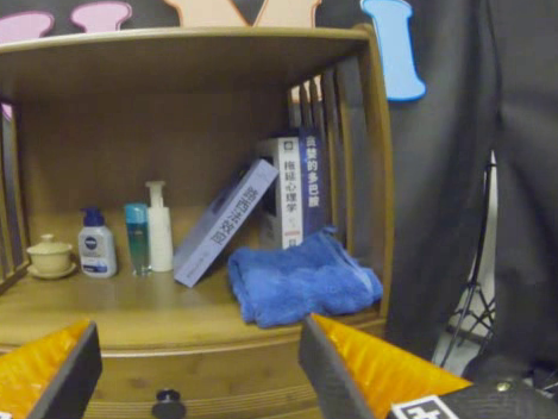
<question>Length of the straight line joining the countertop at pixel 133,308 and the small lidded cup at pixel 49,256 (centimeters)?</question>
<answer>Approximately 21.1 cm.</answer>
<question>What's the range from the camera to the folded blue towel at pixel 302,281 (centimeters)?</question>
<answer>Approximately 45.7 cm.</answer>
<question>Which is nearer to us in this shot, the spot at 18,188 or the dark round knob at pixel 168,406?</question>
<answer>The dark round knob at pixel 168,406.</answer>
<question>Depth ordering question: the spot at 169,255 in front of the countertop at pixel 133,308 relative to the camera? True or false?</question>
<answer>False.</answer>
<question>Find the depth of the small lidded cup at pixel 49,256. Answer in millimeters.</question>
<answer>Approximately 570 mm.</answer>
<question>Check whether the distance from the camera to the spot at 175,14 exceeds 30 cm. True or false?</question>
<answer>True.</answer>
